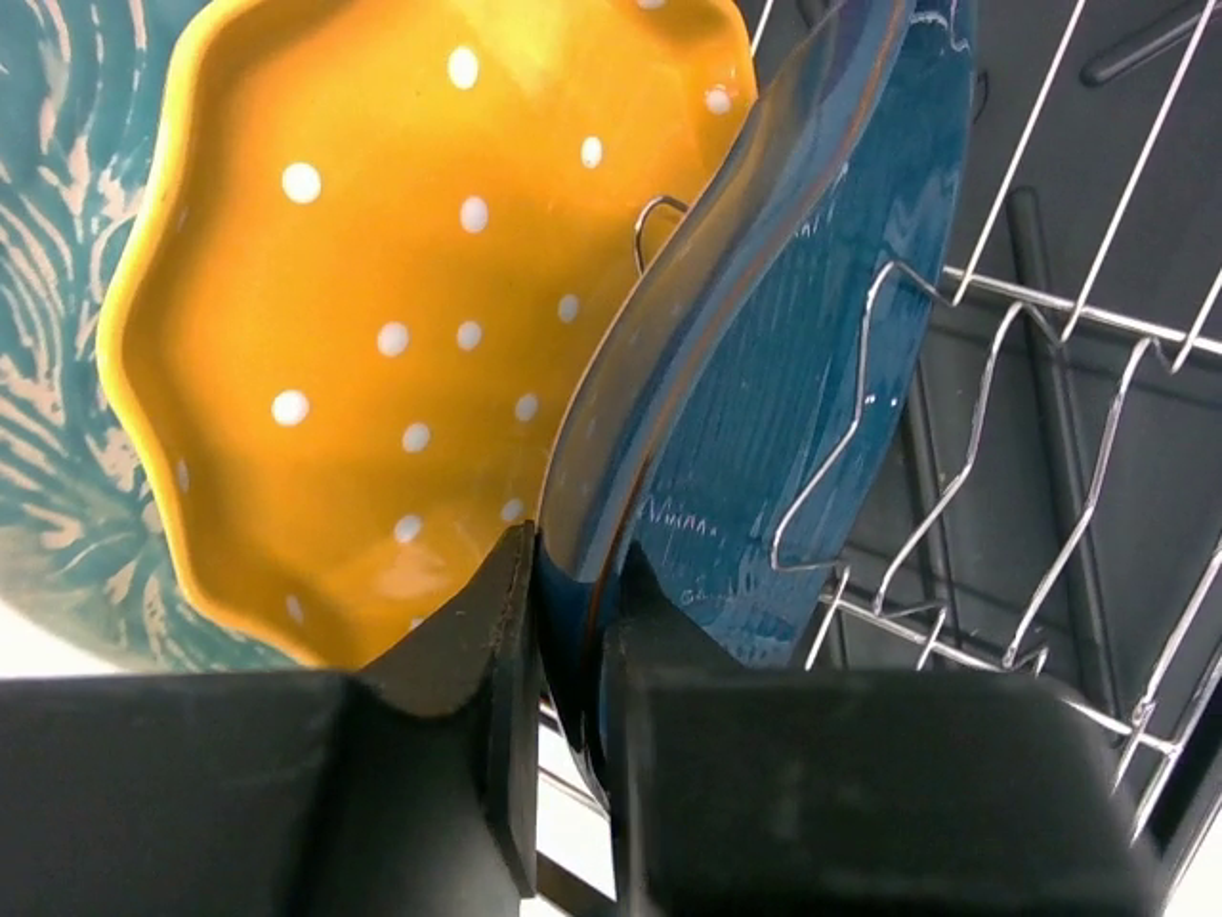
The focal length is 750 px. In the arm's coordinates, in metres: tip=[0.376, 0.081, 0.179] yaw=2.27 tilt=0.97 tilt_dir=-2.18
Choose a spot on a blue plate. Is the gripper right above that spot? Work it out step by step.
Blue plate: at (802, 365)
Going straight down, the gripper lands at: (740, 523)
Offset right in the picture ~ 0.039 m
Offset up in the picture ~ 0.042 m
Picture right, in the arm's axes = (cos(yaw), sin(yaw)) = (cos(2.27), sin(2.27)) = (-0.644, 0.765)
Picture up, in the arm's axes = (-sin(yaw), cos(yaw)) = (-0.765, -0.644)
Move = offset right * picture right + offset up * picture up = 0.039 * (-0.644, 0.765) + 0.042 * (-0.765, -0.644) = (-0.057, 0.003) m
New position = tip + move = (0.376, 0.081) + (-0.057, 0.003) = (0.319, 0.084) m
Distance to move = sqrt((-0.057)**2 + 0.003**2) = 0.057 m
Lined up (within 0.02 m)? 0.057 >= 0.02, so no
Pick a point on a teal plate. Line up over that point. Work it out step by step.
Teal plate: at (60, 344)
Going straight down, the gripper lands at: (740, 523)
Offset right in the picture ~ -0.084 m
Offset up in the picture ~ 0.040 m
Picture right, in the arm's axes = (cos(yaw), sin(yaw)) = (cos(2.27), sin(2.27)) = (-0.644, 0.765)
Picture up, in the arm's axes = (-sin(yaw), cos(yaw)) = (-0.765, -0.644)
Move = offset right * picture right + offset up * picture up = -0.084 * (-0.644, 0.765) + 0.040 * (-0.765, -0.644) = (0.023, -0.090) m
New position = tip + move = (0.376, 0.081) + (0.023, -0.090) = (0.399, -0.009) m
Distance to move = sqrt(0.023**2 + (-0.090)**2) = 0.093 m
Lined up before moving (within 0.02 m)? 0.093 >= 0.02, so no
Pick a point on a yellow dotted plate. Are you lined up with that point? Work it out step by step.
Yellow dotted plate: at (382, 325)
Going straight down, the gripper lands at: (740, 523)
Offset right in the picture ~ -0.048 m
Offset up in the picture ~ 0.049 m
Picture right, in the arm's axes = (cos(yaw), sin(yaw)) = (cos(2.27), sin(2.27)) = (-0.644, 0.765)
Picture up, in the arm's axes = (-sin(yaw), cos(yaw)) = (-0.765, -0.644)
Move = offset right * picture right + offset up * picture up = -0.048 * (-0.644, 0.765) + 0.049 * (-0.765, -0.644) = (-0.007, -0.068) m
New position = tip + move = (0.376, 0.081) + (-0.007, -0.068) = (0.369, 0.013) m
Distance to move = sqrt((-0.007)**2 + (-0.068)**2) = 0.068 m
Lined up (within 0.02 m)? 0.068 >= 0.02, so no
